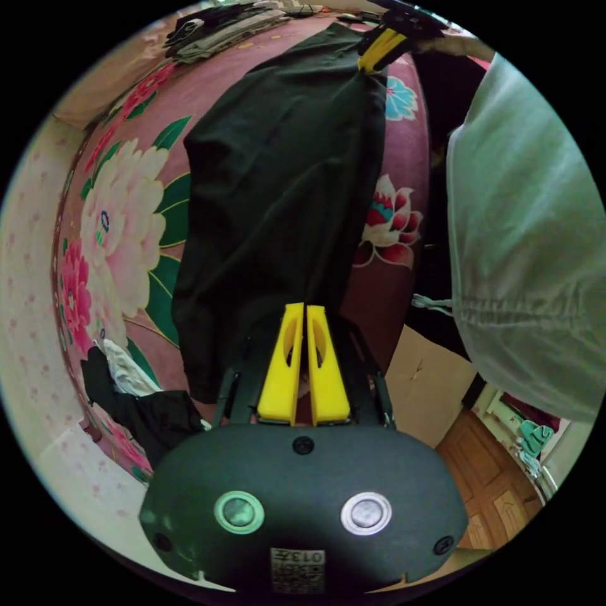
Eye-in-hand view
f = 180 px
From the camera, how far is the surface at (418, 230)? 0.205 m
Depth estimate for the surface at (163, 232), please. 0.229 m
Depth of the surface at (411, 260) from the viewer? 0.215 m
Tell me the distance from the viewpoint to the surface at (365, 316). 0.232 m
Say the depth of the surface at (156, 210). 0.223 m
